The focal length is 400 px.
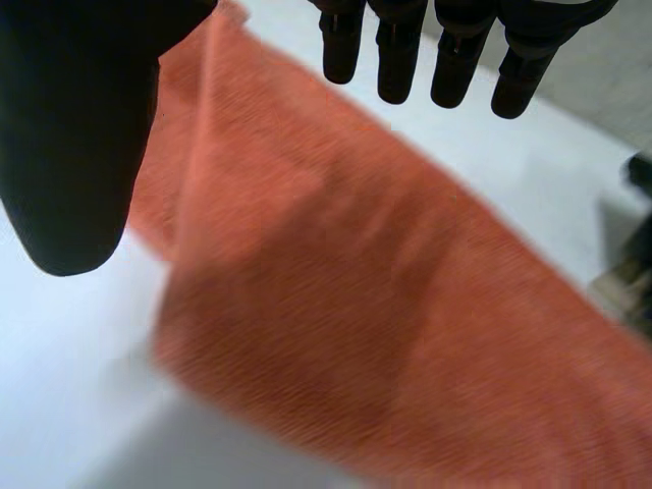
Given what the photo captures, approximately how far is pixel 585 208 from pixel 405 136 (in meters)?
0.20

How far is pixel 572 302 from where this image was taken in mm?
283

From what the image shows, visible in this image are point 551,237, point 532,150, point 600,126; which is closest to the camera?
point 551,237

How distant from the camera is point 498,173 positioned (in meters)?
0.39

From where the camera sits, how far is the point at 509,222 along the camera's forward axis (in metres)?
0.33

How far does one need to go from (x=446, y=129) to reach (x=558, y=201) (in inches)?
5.23

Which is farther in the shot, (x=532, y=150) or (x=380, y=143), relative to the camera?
(x=532, y=150)

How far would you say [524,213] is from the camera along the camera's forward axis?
0.35 m

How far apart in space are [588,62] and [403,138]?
411 millimetres

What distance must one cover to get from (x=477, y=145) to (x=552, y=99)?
30.4 cm

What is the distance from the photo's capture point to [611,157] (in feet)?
1.86

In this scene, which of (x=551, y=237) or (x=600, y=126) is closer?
(x=551, y=237)

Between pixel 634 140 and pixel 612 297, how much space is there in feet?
1.41

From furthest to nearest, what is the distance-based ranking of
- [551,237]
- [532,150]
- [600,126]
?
[600,126], [532,150], [551,237]

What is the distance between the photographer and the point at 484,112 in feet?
1.68

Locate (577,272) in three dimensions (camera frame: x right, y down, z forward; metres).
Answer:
(0.199, 0.025, 0.312)

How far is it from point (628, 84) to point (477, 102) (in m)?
0.24

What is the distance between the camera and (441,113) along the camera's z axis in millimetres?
456

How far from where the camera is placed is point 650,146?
58.7 cm

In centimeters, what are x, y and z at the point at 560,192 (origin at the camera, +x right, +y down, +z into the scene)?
(24.6, -5.1, 41.1)

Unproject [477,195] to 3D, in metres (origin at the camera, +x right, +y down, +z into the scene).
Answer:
(0.132, -0.039, 0.343)

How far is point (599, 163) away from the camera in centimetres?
52.5
